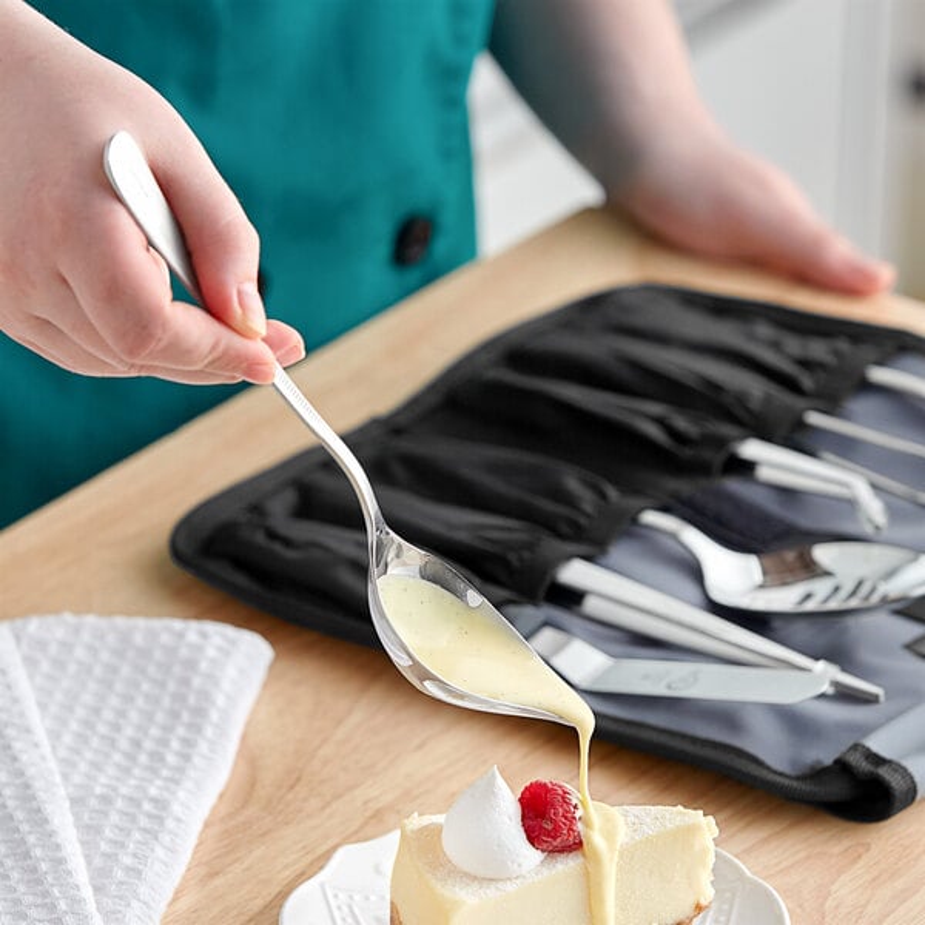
Operator: How long is it, the stainless steel spoon @ <376, 529>? (Unit: inches) No need to be exact. Return JSON.
Robot: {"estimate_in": 8}
Operator: Depth of the stainless steel spoon @ <376, 529> from the viewer? (Unit: inches) No need to be exact. Return JSON.
Robot: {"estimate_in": 30}
Operator: Tell me how long the utensil handle @ <178, 258> is, end to end. (Unit: inches) No need to be exact. Return JSON.
Robot: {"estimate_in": 5}
Operator: The stainless steel spoon @ <376, 529> from the utensil handle @ <178, 258>, distance? (Unit: inches) No need to be exact. Return JSON.
Robot: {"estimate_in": 4}
